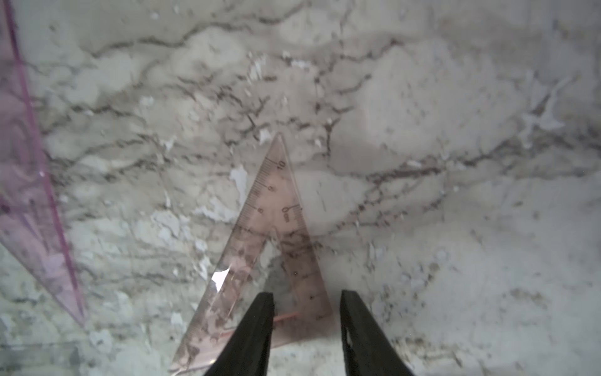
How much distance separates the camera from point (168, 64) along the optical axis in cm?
8.4

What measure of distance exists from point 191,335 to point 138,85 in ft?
0.349

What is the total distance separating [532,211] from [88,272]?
0.657 ft

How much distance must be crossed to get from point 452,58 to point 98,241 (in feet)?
0.549

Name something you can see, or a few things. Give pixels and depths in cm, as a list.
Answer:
- set square [276, 211]: 9.2 cm
- table [454, 130]: 8.8 cm

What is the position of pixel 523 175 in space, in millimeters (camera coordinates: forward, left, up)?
(90, -95, 4)

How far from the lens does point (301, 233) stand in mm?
93

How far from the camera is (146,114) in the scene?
0.087m

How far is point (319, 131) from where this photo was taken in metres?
0.088

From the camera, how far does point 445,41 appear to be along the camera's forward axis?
0.083m

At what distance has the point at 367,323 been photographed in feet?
0.239

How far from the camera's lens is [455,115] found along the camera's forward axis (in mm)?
87

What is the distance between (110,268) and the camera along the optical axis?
96mm

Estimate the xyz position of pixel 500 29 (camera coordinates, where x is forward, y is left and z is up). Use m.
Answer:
(0.082, -0.078, 0.058)

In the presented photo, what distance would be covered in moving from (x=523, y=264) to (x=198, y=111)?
0.513ft
